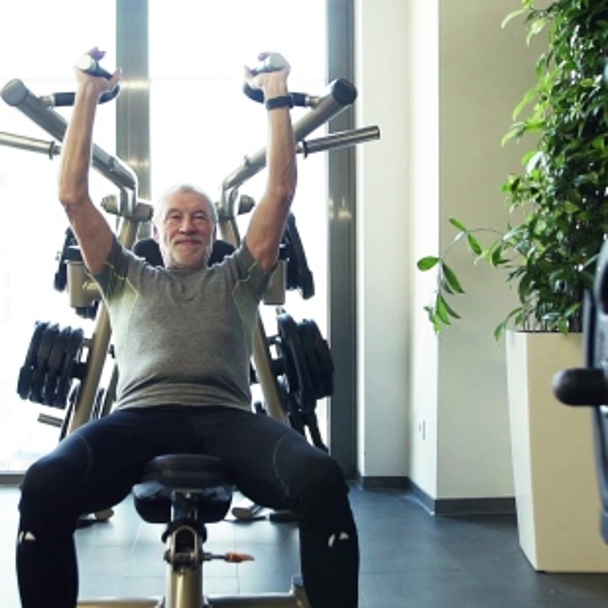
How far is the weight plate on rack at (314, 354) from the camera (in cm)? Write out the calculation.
Edge pixels: (309, 319), (328, 396)
Real span: about 22.8 cm
Apparent span = sqrt((328 - 309)^2 + (396 - 319)^2) = 79 px
Focal length: about 810 px
Depth = focal length * real span / apparent span = 810 * 22.8 / 79 = 233.8 cm
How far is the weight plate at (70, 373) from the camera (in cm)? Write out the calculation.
Edge pixels: (80, 328), (62, 408)
Real span: about 23.0 cm
Apparent span = sqrt((80 - 62)^2 + (408 - 328)^2) = 82 px
Depth = focal length * real span / apparent span = 810 * 23.0 / 82 = 227.2 cm
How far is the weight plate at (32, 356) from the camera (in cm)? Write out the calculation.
Edge pixels: (38, 321), (24, 399)
Real span: about 22.3 cm
Apparent span = sqrt((38 - 24)^2 + (399 - 321)^2) = 79 px
Depth = focal length * real span / apparent span = 810 * 22.3 / 79 = 228.6 cm
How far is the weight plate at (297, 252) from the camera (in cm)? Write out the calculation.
Edge pixels: (290, 212), (307, 299)
Real span: about 26.0 cm
Apparent span = sqrt((307 - 290)^2 + (299 - 212)^2) = 89 px
Depth = focal length * real span / apparent span = 810 * 26.0 / 89 = 236.6 cm
